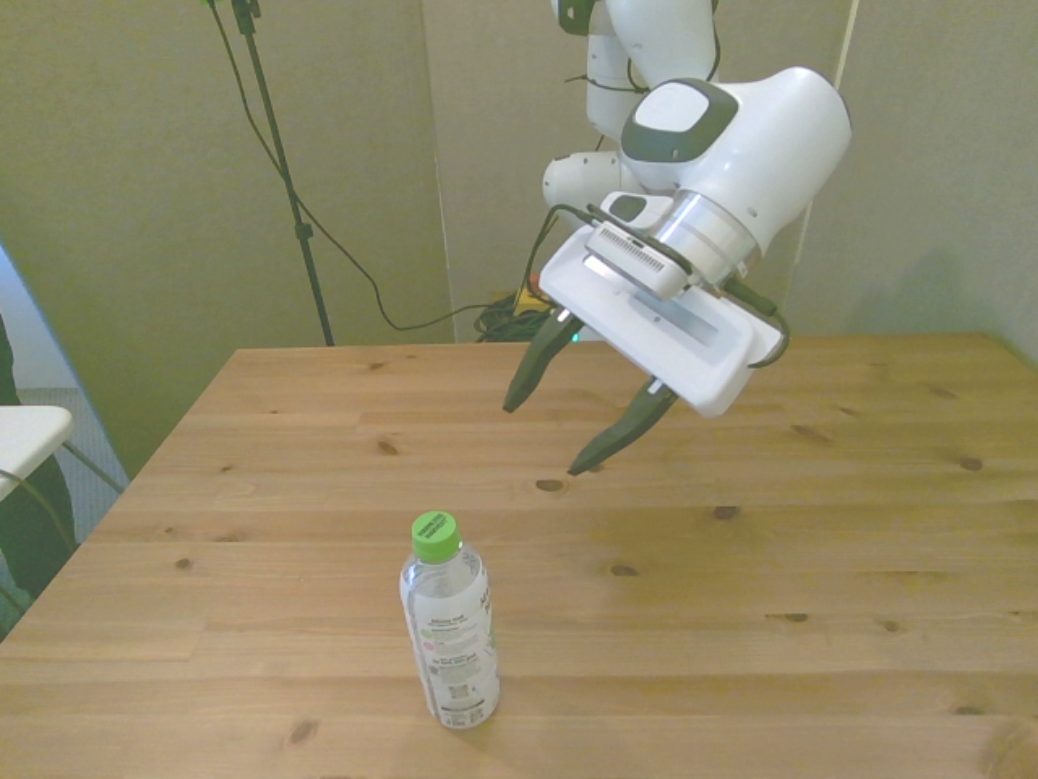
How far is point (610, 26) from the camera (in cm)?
80.8
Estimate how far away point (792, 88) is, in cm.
46.0
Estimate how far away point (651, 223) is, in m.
0.484
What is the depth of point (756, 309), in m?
0.458
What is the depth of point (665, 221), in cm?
47.5
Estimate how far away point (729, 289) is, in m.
0.472
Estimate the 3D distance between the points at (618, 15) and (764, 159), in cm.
29.8
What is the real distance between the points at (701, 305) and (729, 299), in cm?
2.4
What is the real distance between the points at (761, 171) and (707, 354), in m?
0.138
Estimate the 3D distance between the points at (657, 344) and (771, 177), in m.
0.143
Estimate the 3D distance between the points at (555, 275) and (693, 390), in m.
0.165
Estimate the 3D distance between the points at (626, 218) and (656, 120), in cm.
8.2
